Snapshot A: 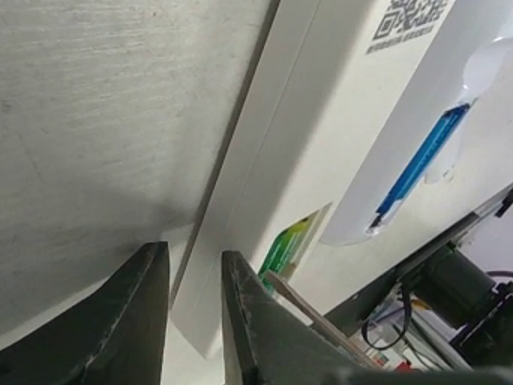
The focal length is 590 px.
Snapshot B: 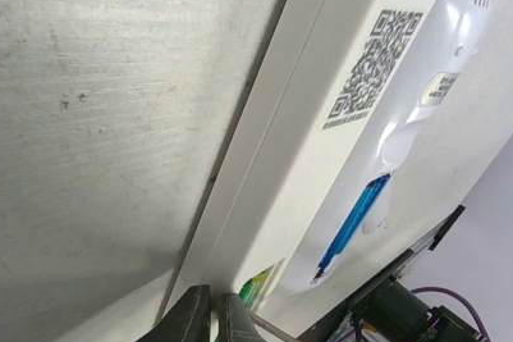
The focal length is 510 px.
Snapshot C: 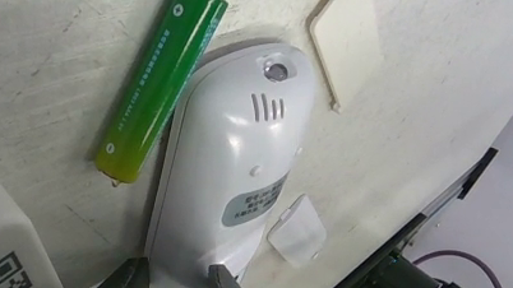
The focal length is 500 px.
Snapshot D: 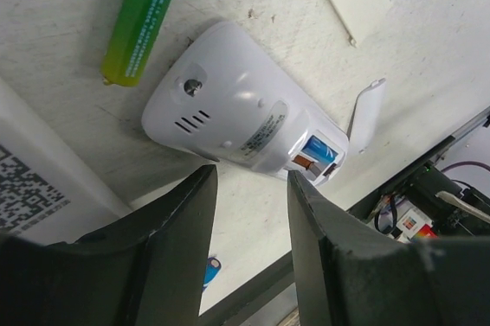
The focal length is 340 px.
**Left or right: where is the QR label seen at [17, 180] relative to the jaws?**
Left.

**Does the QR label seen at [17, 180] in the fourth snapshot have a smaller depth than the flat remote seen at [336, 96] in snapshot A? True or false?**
True.

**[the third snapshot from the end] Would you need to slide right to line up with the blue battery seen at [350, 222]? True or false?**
True.

